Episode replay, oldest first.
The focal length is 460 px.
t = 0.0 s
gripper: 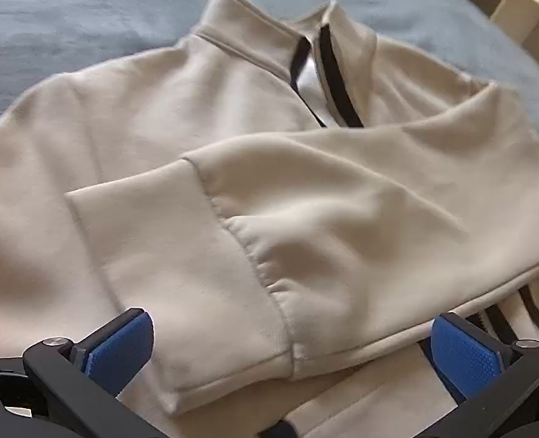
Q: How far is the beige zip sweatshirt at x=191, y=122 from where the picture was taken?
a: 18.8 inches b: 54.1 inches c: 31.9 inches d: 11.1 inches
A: d
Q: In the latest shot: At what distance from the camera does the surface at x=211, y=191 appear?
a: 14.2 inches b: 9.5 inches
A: b
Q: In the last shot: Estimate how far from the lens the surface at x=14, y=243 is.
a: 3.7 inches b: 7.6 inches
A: b
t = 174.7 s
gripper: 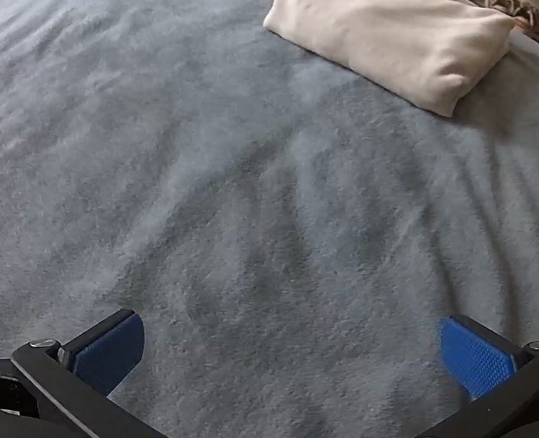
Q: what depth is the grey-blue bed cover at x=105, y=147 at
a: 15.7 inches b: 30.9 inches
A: a
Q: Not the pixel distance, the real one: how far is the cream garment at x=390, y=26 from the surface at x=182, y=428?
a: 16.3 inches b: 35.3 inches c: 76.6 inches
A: a
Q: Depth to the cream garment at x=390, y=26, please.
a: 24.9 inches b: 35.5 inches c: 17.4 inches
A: c
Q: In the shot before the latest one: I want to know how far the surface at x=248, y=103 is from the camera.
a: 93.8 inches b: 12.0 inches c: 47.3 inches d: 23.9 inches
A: b
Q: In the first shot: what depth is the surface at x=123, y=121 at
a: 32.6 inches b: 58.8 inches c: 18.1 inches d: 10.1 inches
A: d
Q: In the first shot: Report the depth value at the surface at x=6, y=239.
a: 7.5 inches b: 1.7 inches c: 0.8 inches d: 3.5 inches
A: a
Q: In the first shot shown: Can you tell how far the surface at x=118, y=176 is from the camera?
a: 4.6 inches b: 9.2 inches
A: b
